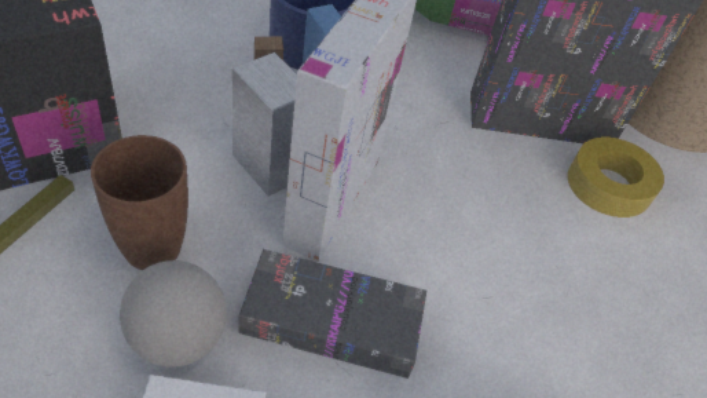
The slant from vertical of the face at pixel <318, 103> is 0 degrees.
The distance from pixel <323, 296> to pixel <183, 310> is 3 inches.
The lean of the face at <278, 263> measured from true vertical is 90 degrees.
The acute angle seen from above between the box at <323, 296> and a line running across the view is 11 degrees.
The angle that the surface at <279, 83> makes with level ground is 0 degrees.
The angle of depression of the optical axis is 49 degrees.
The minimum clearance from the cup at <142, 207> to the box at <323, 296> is 2 inches.
